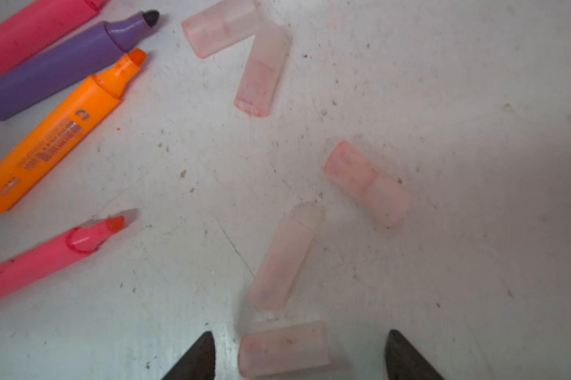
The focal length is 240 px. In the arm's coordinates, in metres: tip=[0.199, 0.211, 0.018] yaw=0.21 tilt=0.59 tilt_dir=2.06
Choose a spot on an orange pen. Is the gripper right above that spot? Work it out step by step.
Orange pen: at (93, 100)
Spot straight below the gripper: (296, 337)
Gap right in the picture ≈ -0.100 m
Gap up in the picture ≈ 0.105 m
Picture right, in the arm's axes = (cos(yaw), sin(yaw)) = (cos(0.21), sin(0.21)) = (0.978, 0.208)
Picture up, in the arm's axes = (-sin(yaw), cos(yaw)) = (-0.208, 0.978)
Move = gap right * picture right + gap up * picture up = -0.100 * (0.978, 0.208) + 0.105 * (-0.208, 0.978) = (-0.120, 0.082) m
Goal = tip + move = (0.199, 0.211) + (-0.120, 0.082) = (0.079, 0.293) m
Length of the move = sqrt((-0.120)^2 + 0.082^2) = 0.145 m
Lined up (within 0.02 m)? 0.145 >= 0.02, so no
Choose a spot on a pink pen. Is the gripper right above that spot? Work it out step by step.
Pink pen: at (67, 249)
Spot straight below the gripper: (296, 337)
Gap right in the picture ≈ -0.107 m
Gap up in the picture ≈ 0.036 m
Picture right, in the arm's axes = (cos(yaw), sin(yaw)) = (cos(0.21), sin(0.21)) = (0.978, 0.208)
Picture up, in the arm's axes = (-sin(yaw), cos(yaw)) = (-0.208, 0.978)
Move = gap right * picture right + gap up * picture up = -0.107 * (0.978, 0.208) + 0.036 * (-0.208, 0.978) = (-0.112, 0.013) m
Goal = tip + move = (0.199, 0.211) + (-0.112, 0.013) = (0.087, 0.224) m
Length of the move = sqrt((-0.112)^2 + 0.013^2) = 0.113 m
Lined up (within 0.02 m)? 0.113 >= 0.02, so no
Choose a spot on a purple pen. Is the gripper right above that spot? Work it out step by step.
Purple pen: at (96, 48)
Spot straight below the gripper: (296, 337)
Gap right in the picture ≈ -0.102 m
Gap up in the picture ≈ 0.131 m
Picture right, in the arm's axes = (cos(yaw), sin(yaw)) = (cos(0.21), sin(0.21)) = (0.978, 0.208)
Picture up, in the arm's axes = (-sin(yaw), cos(yaw)) = (-0.208, 0.978)
Move = gap right * picture right + gap up * picture up = -0.102 * (0.978, 0.208) + 0.131 * (-0.208, 0.978) = (-0.127, 0.107) m
Goal = tip + move = (0.199, 0.211) + (-0.127, 0.107) = (0.072, 0.318) m
Length of the move = sqrt((-0.127)^2 + 0.107^2) = 0.166 m
Lined up (within 0.02 m)? 0.166 >= 0.02, so no
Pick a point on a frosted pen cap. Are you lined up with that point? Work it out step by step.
Frosted pen cap: at (229, 21)
Spot straight below the gripper: (296, 337)
Gap right in the picture ≈ -0.028 m
Gap up in the picture ≈ 0.133 m
Picture right, in the arm's axes = (cos(yaw), sin(yaw)) = (cos(0.21), sin(0.21)) = (0.978, 0.208)
Picture up, in the arm's axes = (-sin(yaw), cos(yaw)) = (-0.208, 0.978)
Move = gap right * picture right + gap up * picture up = -0.028 * (0.978, 0.208) + 0.133 * (-0.208, 0.978) = (-0.055, 0.124) m
Goal = tip + move = (0.199, 0.211) + (-0.055, 0.124) = (0.144, 0.335) m
Length of the move = sqrt((-0.055)^2 + 0.124^2) = 0.136 m
Lined up (within 0.02 m)? 0.136 >= 0.02, so no
